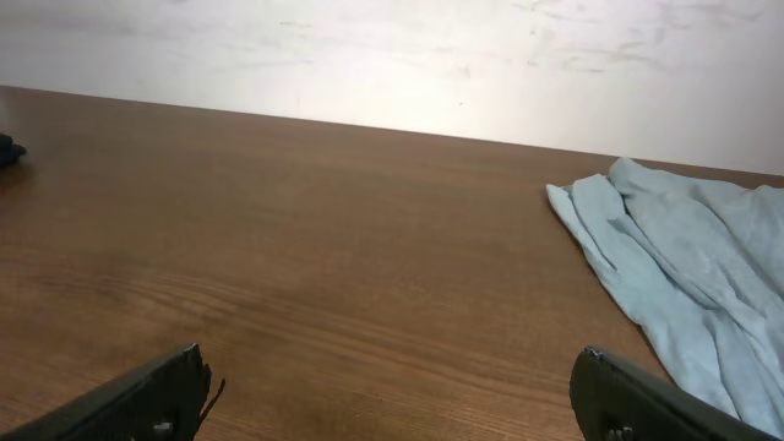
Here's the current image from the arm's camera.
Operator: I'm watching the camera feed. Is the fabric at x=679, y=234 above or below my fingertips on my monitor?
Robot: above
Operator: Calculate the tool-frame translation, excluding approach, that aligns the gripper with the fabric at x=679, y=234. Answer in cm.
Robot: 27.9cm to the right; 10.0cm down
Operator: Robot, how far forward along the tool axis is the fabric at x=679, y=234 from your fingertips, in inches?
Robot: approx. 10.7in
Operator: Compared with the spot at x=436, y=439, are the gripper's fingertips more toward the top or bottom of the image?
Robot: top
